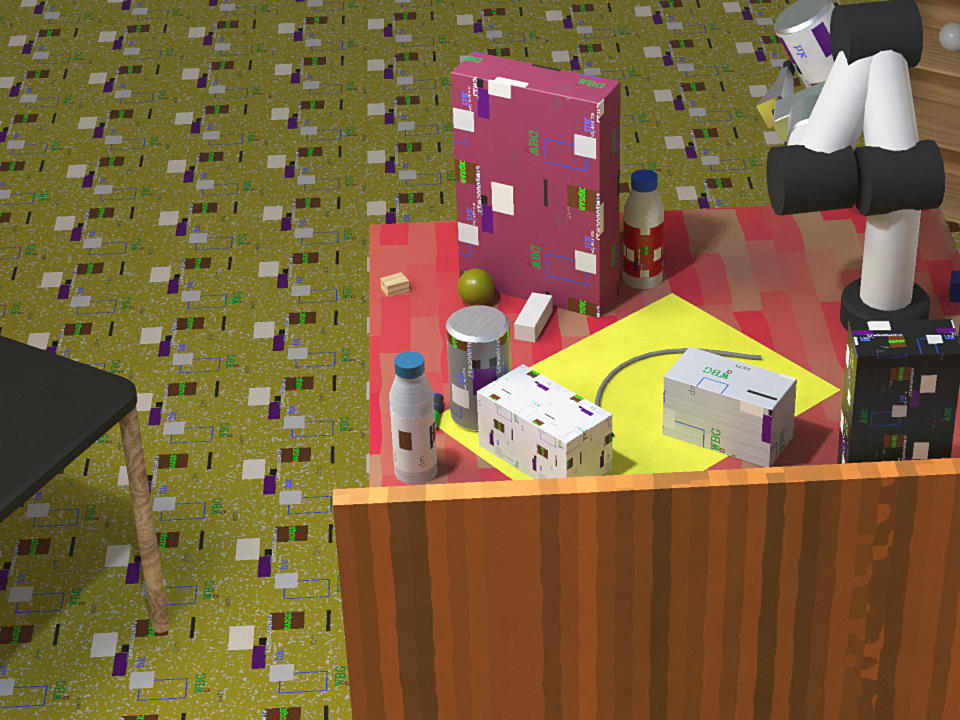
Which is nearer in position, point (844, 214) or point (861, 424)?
point (861, 424)

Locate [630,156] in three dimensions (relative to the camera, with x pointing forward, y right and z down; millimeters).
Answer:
(4471, 319, -431)

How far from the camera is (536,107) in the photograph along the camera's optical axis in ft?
7.485

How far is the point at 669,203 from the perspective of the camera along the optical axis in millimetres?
4309

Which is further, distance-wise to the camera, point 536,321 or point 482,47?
point 482,47

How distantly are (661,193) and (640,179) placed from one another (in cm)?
197.7

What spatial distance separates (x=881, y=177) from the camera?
7.311 feet

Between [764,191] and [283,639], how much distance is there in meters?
1.588

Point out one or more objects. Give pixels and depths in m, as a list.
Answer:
- block (533, 317): 2.366 m
- bottle (412, 420): 2.115 m

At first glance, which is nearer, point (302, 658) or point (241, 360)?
point (302, 658)

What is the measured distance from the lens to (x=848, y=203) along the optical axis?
2.270 meters

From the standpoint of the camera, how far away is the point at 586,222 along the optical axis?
233.4cm

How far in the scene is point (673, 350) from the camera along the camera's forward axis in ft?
7.653

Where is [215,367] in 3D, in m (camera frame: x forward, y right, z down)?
(3.883, -0.486, 0.014)

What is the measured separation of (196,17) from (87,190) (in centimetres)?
82.1

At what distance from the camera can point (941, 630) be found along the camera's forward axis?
1.766 meters

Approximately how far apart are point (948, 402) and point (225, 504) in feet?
5.756

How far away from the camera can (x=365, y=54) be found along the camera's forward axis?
4897 millimetres
